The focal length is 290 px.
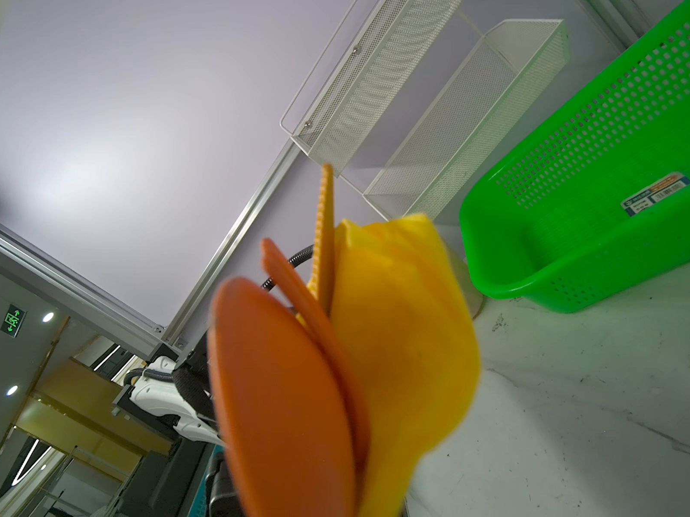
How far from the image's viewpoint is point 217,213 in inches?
23.15

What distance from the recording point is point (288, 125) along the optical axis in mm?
530

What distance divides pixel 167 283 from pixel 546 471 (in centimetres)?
69.9

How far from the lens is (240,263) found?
62.0 cm

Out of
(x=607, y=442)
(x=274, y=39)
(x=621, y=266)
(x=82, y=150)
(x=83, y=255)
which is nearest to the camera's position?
(x=607, y=442)

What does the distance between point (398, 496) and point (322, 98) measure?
548mm

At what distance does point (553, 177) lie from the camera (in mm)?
471

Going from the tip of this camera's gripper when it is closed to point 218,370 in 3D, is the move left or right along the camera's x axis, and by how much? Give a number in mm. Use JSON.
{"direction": "left", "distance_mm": 20}

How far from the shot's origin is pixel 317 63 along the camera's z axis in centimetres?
50.2

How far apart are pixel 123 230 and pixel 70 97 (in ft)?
0.832

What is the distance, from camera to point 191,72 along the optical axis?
50.4 cm

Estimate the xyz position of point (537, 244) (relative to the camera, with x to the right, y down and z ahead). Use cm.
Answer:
(28.8, -2.1, 46.3)

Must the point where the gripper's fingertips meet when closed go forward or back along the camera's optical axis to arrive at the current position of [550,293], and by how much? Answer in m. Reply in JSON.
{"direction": "forward", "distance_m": 0.242}

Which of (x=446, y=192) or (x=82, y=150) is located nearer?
(x=446, y=192)

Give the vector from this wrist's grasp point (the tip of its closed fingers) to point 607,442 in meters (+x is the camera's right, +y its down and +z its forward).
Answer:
(0.238, 0.103, 0.183)

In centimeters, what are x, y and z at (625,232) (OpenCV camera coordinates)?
(23.6, -2.1, 26.5)

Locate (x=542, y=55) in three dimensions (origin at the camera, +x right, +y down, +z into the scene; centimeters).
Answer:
(25.7, -25.0, 39.6)

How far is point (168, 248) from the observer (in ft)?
1.997

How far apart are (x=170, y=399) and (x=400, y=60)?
0.555m

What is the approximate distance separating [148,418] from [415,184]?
0.574 metres

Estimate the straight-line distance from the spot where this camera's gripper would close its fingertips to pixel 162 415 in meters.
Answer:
0.438

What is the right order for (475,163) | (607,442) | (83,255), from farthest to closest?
(83,255) → (475,163) → (607,442)

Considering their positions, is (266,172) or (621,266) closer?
(621,266)

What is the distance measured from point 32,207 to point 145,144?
11.96 inches

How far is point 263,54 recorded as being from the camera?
50.1 centimetres

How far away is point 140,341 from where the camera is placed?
653 mm
